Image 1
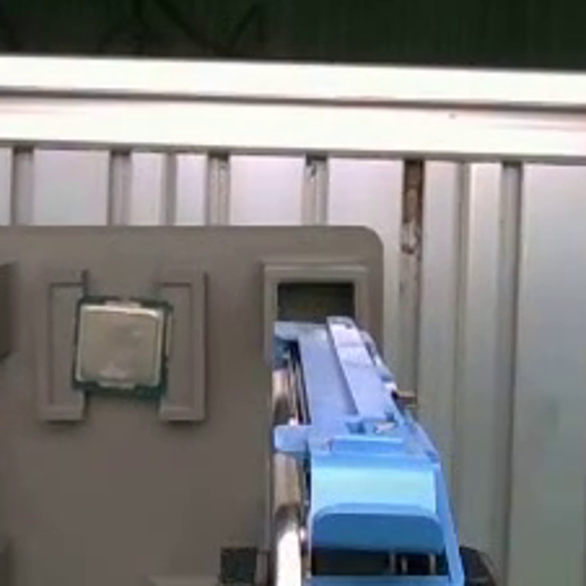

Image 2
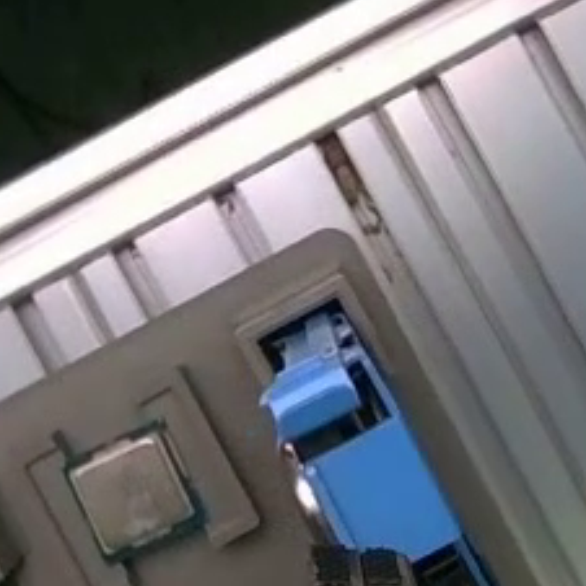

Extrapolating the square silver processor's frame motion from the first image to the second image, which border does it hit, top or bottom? bottom
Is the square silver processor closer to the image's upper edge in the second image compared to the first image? no
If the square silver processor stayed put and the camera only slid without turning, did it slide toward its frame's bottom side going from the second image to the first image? yes
